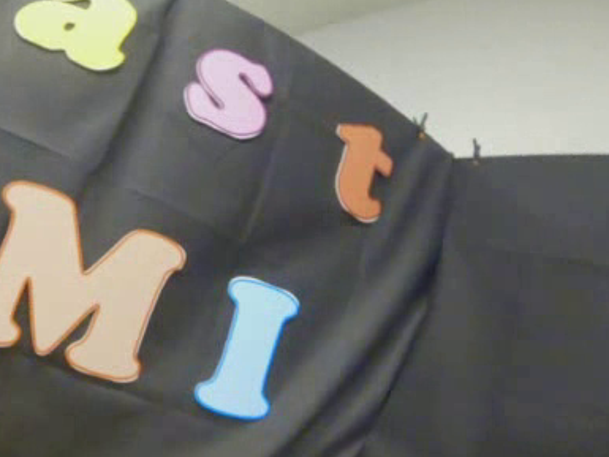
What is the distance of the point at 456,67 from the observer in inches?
81.51

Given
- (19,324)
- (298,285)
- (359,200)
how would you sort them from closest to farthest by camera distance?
(19,324) → (298,285) → (359,200)

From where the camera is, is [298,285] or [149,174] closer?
[149,174]

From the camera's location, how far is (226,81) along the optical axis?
1187 mm

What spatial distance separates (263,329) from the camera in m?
1.066

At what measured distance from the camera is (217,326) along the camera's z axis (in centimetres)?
100.9

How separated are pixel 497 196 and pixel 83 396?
4.103 feet

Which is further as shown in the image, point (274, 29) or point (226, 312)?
point (274, 29)

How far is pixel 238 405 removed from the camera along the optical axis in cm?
98.5

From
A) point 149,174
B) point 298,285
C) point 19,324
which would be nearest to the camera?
point 19,324

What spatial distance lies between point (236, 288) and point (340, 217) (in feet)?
1.240

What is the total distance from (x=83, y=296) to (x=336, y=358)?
1.926 ft

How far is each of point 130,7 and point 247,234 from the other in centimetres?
66.2

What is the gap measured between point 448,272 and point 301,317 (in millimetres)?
498

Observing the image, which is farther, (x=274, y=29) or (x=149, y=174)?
(x=274, y=29)

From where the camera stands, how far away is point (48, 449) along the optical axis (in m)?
0.744

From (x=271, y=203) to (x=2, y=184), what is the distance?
22.85 inches

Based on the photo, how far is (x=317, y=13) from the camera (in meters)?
2.961

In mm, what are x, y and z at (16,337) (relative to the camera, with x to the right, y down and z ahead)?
(-480, 212, 760)

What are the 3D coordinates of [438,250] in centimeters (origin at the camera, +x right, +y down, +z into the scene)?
(39.3, 5.7, 146.1)

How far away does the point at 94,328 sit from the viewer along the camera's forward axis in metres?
0.851

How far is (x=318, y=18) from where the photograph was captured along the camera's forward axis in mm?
3014

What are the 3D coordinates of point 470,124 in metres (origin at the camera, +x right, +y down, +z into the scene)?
(0.649, -0.436, 1.825)
